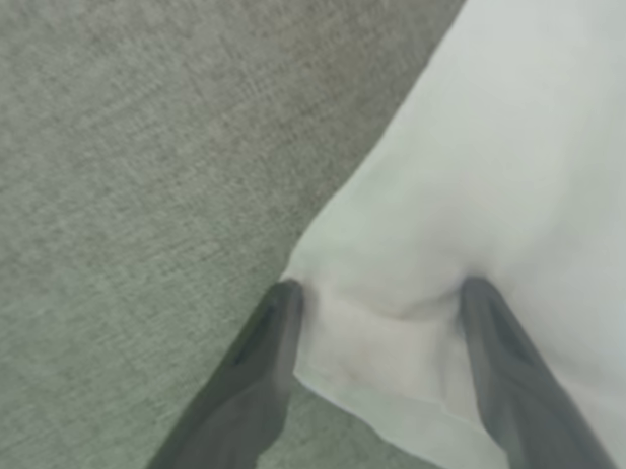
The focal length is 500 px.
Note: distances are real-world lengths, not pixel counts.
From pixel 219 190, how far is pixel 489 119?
51 millimetres

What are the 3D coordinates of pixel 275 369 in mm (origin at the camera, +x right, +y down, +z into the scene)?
(-6, 22, 81)

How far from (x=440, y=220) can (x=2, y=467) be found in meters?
0.103

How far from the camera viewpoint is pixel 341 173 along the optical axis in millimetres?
88

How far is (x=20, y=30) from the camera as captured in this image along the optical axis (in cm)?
9.5

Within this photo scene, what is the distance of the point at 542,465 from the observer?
0.203ft

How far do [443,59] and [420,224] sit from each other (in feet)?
0.097

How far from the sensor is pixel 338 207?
90 mm

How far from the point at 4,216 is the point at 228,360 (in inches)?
2.03

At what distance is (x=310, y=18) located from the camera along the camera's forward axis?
0.086m

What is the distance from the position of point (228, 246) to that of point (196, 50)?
0.112 feet

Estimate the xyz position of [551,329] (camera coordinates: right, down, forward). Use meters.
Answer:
(0.048, 0.020, 0.095)

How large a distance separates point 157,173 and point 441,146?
0.051m

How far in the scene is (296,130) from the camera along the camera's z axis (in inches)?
3.49

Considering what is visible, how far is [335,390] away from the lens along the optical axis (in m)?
0.097

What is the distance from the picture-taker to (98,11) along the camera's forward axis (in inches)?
3.63

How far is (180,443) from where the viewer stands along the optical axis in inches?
2.76

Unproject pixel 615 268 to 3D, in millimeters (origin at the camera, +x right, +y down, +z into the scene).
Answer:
(60, 7, 91)
